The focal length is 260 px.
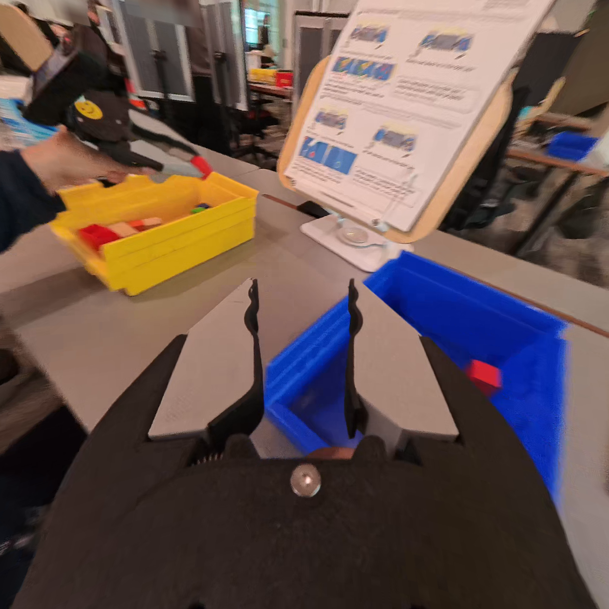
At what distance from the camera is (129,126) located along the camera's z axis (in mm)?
352

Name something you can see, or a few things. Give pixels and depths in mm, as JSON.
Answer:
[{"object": "blue box", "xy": [461, 313], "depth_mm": 368}, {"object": "counter", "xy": [296, 263], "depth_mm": 513}, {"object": "yellow box", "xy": [184, 244], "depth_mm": 428}]

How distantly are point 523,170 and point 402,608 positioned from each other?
1.89 m

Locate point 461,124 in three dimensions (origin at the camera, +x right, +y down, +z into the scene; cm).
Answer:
(21.6, -24.7, 35.1)

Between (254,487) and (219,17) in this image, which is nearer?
(254,487)

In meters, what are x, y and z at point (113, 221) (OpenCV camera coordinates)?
(-0.377, -0.163, 0.504)

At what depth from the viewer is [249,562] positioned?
40 mm

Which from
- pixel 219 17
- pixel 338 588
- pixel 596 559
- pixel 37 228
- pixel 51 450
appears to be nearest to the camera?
pixel 338 588

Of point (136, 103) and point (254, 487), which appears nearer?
point (254, 487)

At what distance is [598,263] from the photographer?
2.11 meters

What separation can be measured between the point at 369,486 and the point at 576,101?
7603 mm

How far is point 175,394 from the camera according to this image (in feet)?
0.23

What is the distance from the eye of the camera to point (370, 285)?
33.9cm

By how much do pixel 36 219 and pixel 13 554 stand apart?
0.37 m

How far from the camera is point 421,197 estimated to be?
38.2cm

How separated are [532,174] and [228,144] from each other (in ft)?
4.96

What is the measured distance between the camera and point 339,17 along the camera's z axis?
0.69 m

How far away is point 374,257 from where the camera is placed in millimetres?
544
